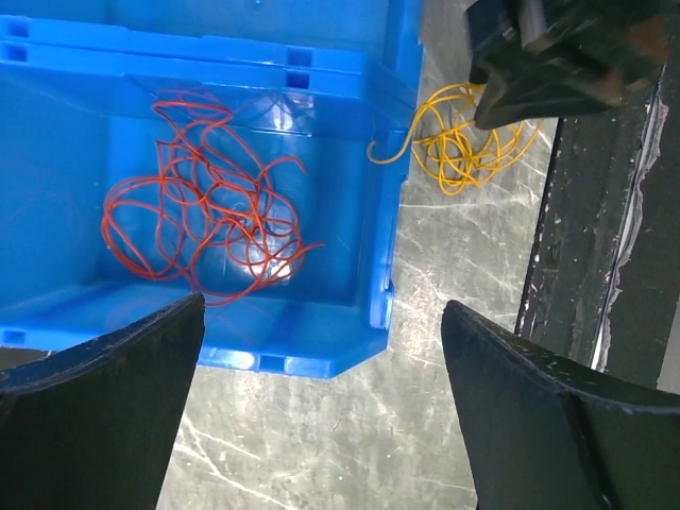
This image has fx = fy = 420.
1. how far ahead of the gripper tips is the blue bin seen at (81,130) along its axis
Approximately 6.4 inches.
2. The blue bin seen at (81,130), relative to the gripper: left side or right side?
Left.
